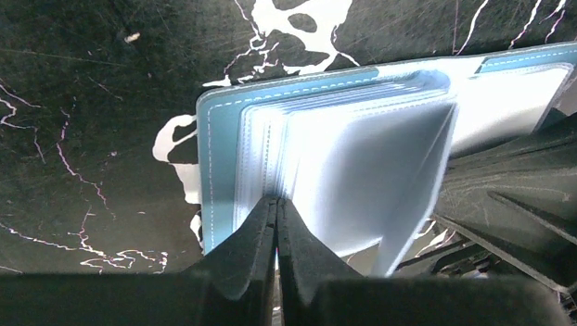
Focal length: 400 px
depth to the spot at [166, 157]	12 centimeters
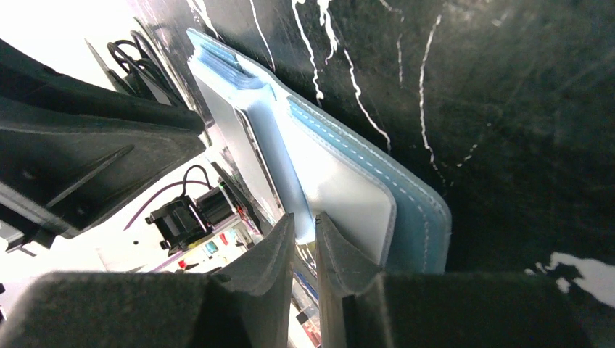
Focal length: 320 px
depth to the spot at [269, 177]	13 centimeters
